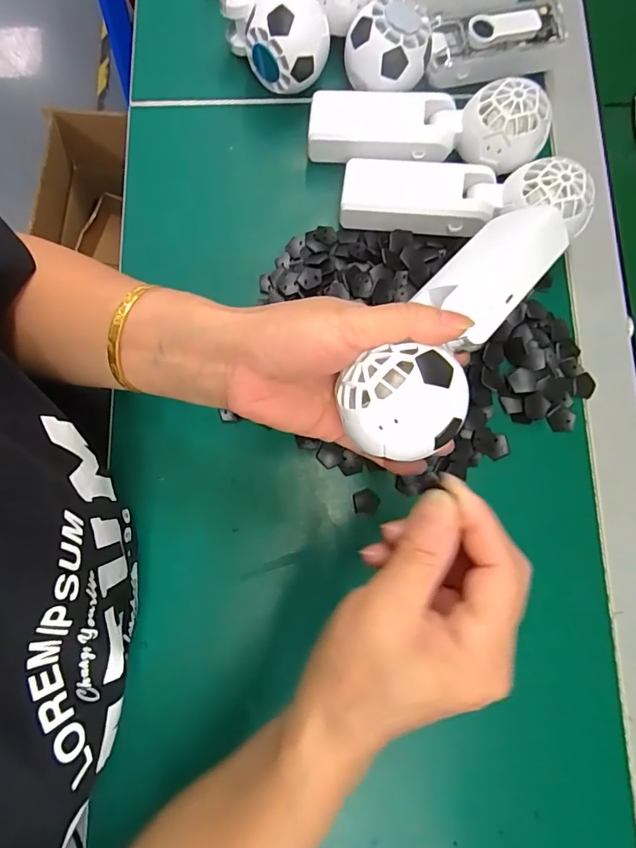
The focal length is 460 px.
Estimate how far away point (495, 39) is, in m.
0.346
